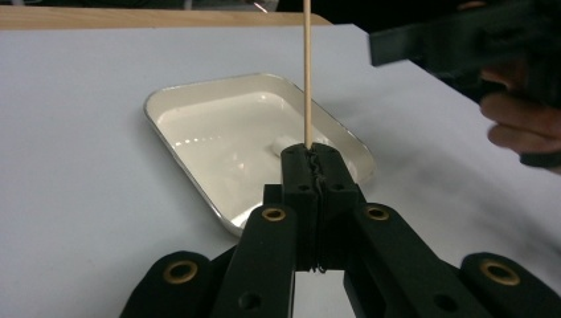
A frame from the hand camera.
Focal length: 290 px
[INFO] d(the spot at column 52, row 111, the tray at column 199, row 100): 10.5 cm
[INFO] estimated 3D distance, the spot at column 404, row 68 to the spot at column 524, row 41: 39.3 cm
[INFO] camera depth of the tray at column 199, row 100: 25.1 cm
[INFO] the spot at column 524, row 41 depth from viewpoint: 12.3 cm
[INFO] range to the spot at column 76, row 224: 15.4 cm
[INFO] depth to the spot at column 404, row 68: 48.7 cm
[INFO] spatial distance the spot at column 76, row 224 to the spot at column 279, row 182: 12.9 cm
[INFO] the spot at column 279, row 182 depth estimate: 21.7 cm
